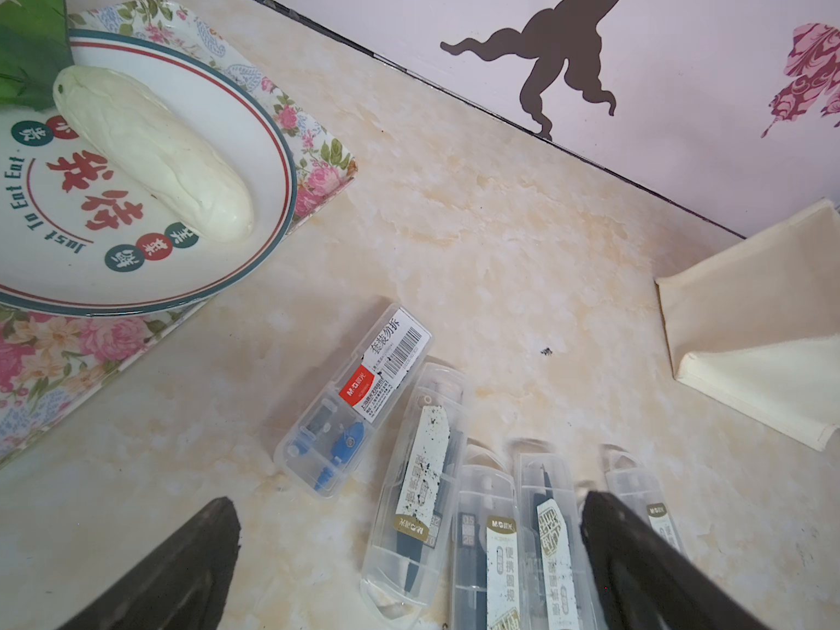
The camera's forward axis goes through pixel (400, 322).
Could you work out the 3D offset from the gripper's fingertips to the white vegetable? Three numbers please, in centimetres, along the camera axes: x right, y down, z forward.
(-16.0, -15.4, 10.1)
